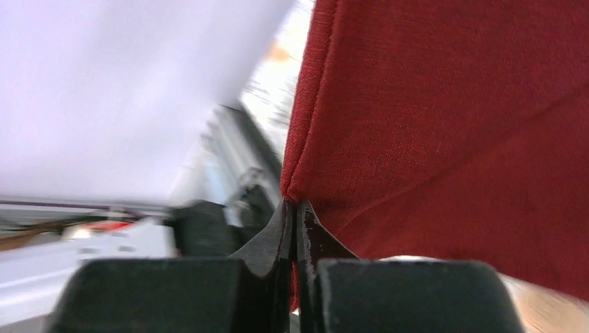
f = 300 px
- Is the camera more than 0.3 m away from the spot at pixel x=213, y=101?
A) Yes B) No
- A
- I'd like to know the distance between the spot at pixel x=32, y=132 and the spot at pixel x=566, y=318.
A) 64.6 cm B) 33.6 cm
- A
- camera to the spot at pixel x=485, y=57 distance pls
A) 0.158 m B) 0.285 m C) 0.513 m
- A
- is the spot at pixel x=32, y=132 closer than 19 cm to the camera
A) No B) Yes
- A
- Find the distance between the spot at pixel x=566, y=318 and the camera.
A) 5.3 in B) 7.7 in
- B
